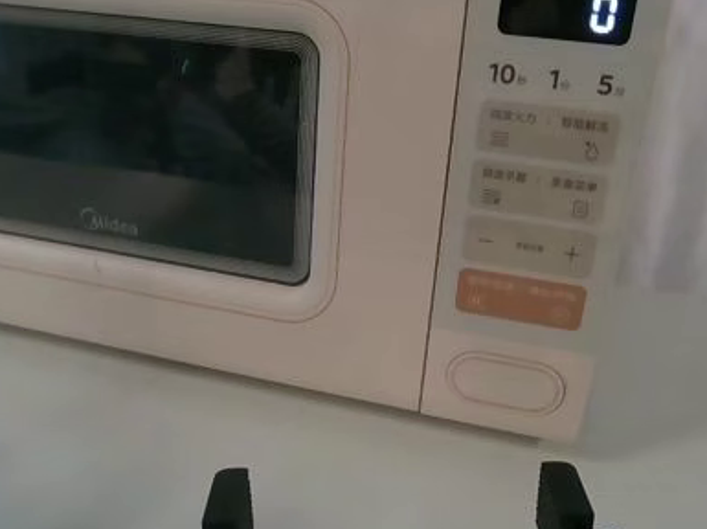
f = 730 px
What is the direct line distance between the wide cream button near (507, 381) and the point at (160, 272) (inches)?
7.5 inches
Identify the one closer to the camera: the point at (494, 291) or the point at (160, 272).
The point at (494, 291)
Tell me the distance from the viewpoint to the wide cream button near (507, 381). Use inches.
14.0 inches
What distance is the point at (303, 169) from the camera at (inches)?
13.6 inches
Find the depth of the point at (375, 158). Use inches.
13.0 inches
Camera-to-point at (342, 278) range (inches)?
14.1 inches
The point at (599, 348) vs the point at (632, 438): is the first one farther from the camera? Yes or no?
No
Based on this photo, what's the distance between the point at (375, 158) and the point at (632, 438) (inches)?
8.2 inches
